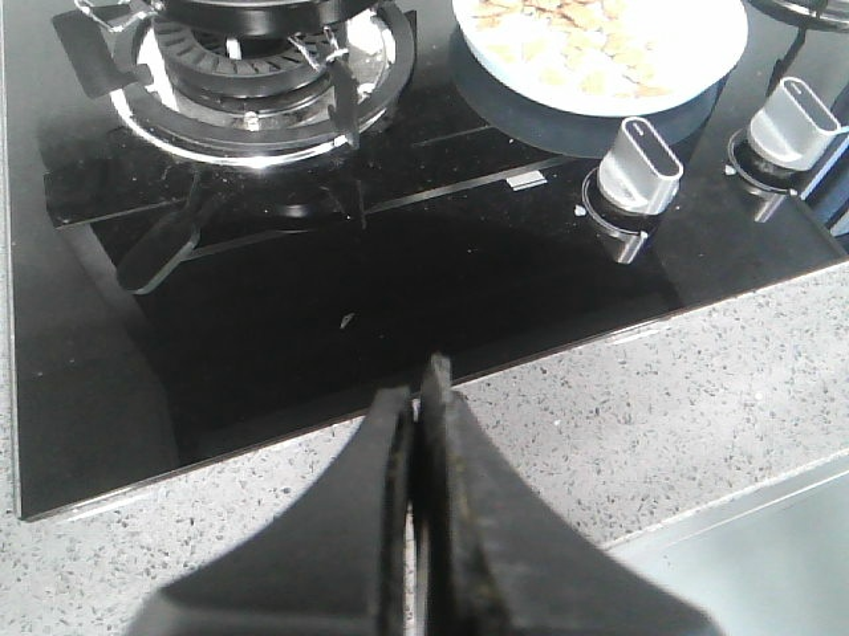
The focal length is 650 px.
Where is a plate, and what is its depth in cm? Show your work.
Pixel: (602, 58)
Endpoints: (476, 58), (739, 58)
Span in the image = 739 − 476 = 263 px
True span ≈ 15.9 cm
Distance from the camera = focal length × true span ÷ span in the image = 650 × 15.9 ÷ 263 = 39.3 cm
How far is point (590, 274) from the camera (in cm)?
33.4
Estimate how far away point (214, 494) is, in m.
0.271
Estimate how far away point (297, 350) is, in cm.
30.3
